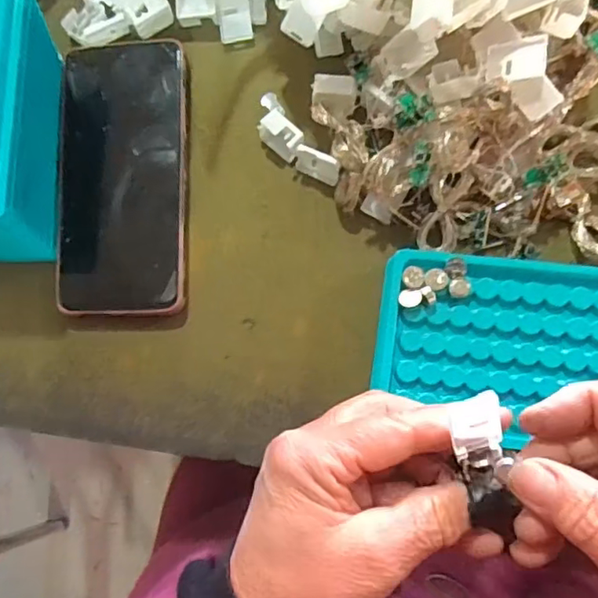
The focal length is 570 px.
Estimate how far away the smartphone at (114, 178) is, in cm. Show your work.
Edge pixels: (126, 43), (119, 316)
Real size across the line of sight: about 16.5 cm
Apparent size = sqrt((126 - 119)^2 + (316 - 43)^2) = 273 px
Distance from the camera = focal length * real size / apparent size = 570 * 16.5 / 273 = 34.5 cm
